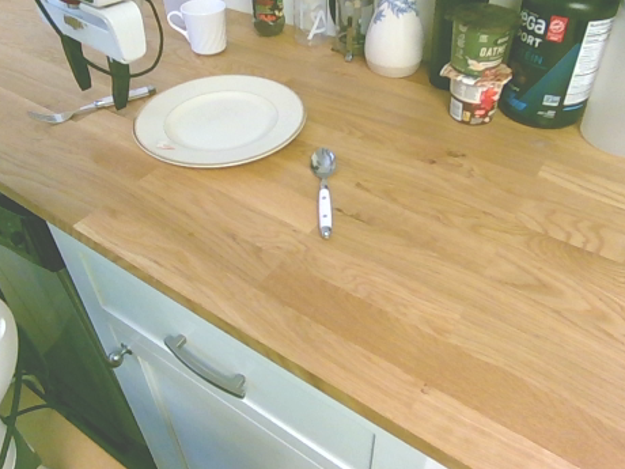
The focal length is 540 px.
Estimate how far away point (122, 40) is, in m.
0.691
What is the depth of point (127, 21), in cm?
68.8
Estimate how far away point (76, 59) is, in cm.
80.5
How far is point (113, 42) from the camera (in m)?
0.703
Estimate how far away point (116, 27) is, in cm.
67.9
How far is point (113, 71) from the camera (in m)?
0.752
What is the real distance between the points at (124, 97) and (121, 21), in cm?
14.2
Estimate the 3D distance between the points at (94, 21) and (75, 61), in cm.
12.2
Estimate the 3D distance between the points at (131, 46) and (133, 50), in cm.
0.7
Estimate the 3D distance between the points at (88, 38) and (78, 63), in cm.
9.2
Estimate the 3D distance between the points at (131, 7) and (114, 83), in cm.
12.4
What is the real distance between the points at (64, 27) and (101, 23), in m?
0.094
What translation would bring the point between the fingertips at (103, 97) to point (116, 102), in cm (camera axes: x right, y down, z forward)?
3.3, 1.3, -3.6
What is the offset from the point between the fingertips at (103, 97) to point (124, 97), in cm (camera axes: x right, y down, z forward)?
4.4, 0.5, -3.3
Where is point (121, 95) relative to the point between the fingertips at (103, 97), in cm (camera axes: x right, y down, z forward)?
4.2, 0.4, -3.9
